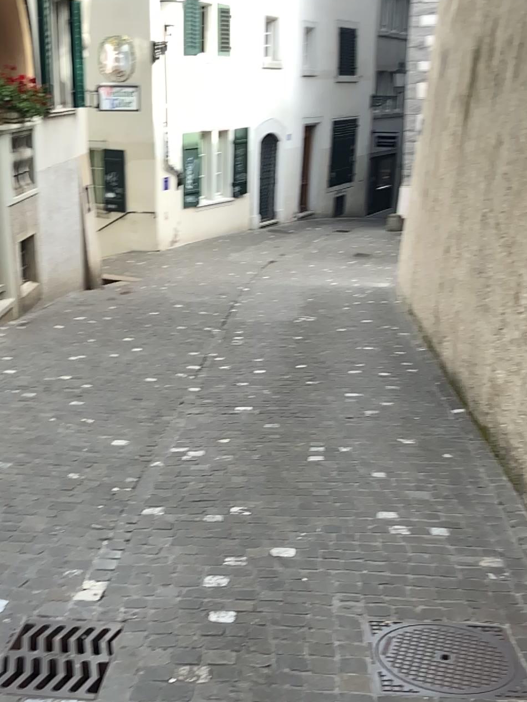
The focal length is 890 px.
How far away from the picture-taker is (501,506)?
14.4 ft

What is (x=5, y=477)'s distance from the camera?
184 inches

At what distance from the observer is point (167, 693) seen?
108 inches

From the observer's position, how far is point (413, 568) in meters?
3.71

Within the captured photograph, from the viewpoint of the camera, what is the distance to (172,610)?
10.8 ft

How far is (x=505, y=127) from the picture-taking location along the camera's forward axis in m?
5.02

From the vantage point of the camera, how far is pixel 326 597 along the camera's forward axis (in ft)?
11.3

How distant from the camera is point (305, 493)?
458cm

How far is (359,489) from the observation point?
183 inches
